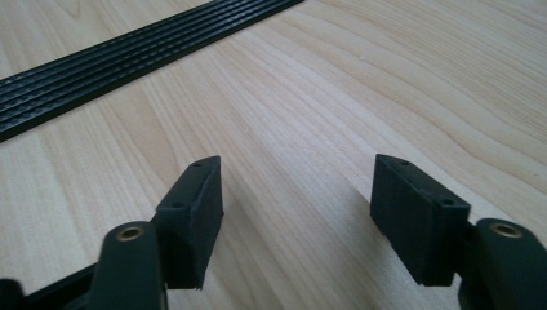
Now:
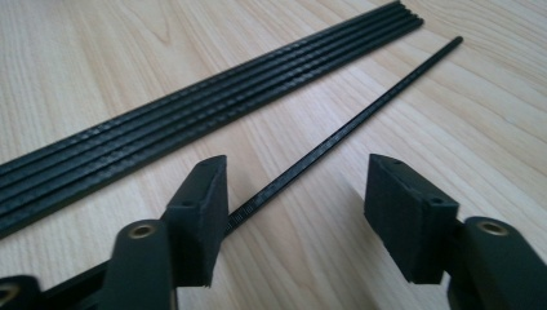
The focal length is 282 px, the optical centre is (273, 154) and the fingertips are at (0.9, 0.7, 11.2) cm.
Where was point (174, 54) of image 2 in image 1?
[83, 26]
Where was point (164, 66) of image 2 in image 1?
[72, 35]
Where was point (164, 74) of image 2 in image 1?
[71, 41]
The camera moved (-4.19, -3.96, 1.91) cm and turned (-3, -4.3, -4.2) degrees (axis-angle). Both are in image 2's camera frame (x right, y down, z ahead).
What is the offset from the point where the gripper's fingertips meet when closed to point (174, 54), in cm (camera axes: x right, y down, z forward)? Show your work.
In image 1: (83, 26)
Lens distortion: small
With the camera's turn undone = (83, 26) rotated by (3, 4.3, 4.2) degrees = (118, 1)
Disparity in x = 118 - 174 = -56 px
Pixels from centre = 118 - 273 = -155 px
Depth = (focal length · move right - pixels from centre · move ahead) / disparity = (282 · (-4.19) - (-155) · 1.91) / (-56) = (-1181.58 - (-296.05)) / (-56) = -885.53 / (-56) = 15.8 cm
Right of the camera = (x - centre x) · depth / focal length = (174 - 273) · 15.8 / 282 = -5.5 cm
Down from the camera = (y - centre y) · depth / focal length = (54 - 154) · 15.8 / 282 = -5.6 cm
From the fingertips = (right, down, depth) - fingertips = (-5.5, -5.6, 15.8) - (0.9, 0.7, 11.2) = (-6.4, -6.3, 4.6) cm
Is that point where the fingertips would close? no
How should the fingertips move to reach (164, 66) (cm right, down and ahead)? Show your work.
In image 1: (72, 35)
Lens distortion: small
With the camera's turn undone = (72, 35) rotated by (3, 4.3, 4.2) degrees = (107, 10)
Disparity in x = 107 - 164 = -57 px
Pixels from centre = 107 - 273 = -166 px
Depth = (focal length · move right - pixels from centre · move ahead) / disparity = (282 · (-4.19) - (-166) · 1.91) / (-57) = (-1181.58 - (-317.06)) / (-57) = -864.52 / (-57) = 15.2 cm
Right of the camera = (x - centre x) · depth / focal length = (164 - 273) · 15.2 / 282 = -5.9 cm
Down from the camera = (y - centre y) · depth / focal length = (66 - 154) · 15.2 / 282 = -4.7 cm
From the fingertips = (right, down, depth) - fingertips = (-5.9, -4.7, 15.2) - (0.9, 0.7, 11.2) = (-6.8, -5.4, 4.0) cm
Is that point where the fingertips would close? no
